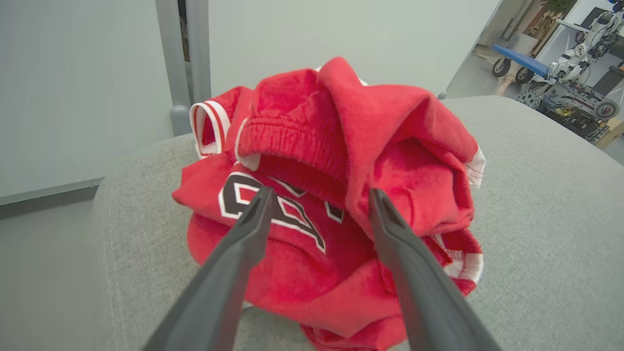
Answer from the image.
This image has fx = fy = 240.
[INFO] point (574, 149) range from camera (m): 0.447
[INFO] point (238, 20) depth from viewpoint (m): 0.418
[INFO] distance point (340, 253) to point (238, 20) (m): 0.461
